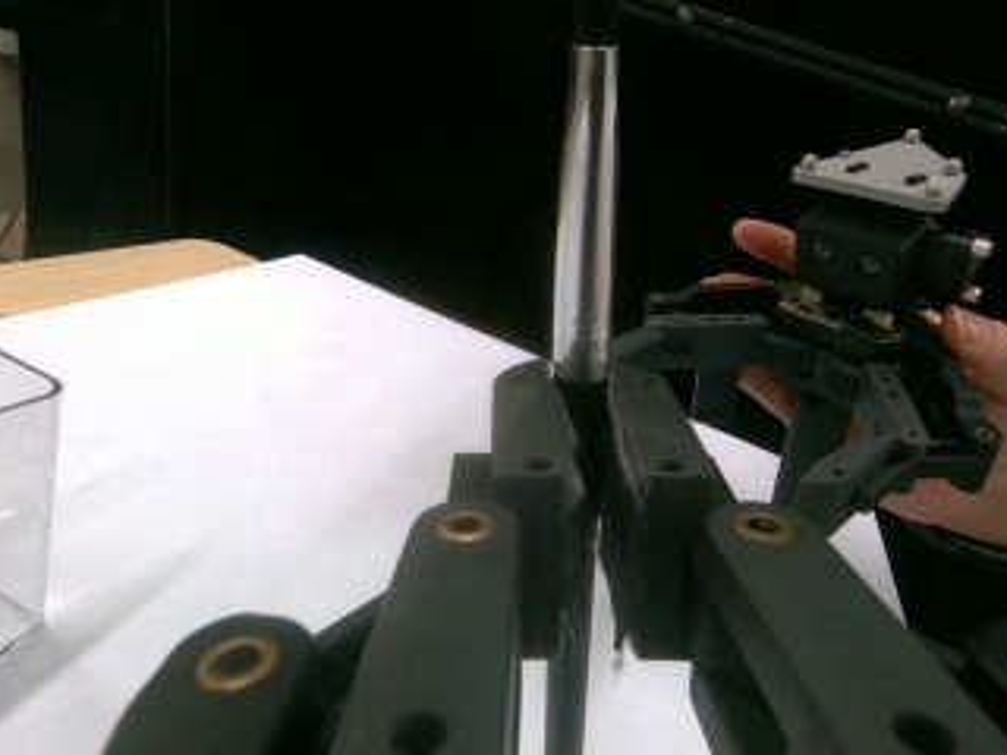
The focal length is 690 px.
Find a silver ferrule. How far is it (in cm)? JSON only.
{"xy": [586, 212], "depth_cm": 9.0}
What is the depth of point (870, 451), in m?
0.202
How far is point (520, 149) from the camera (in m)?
1.041
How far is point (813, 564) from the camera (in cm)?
6.5
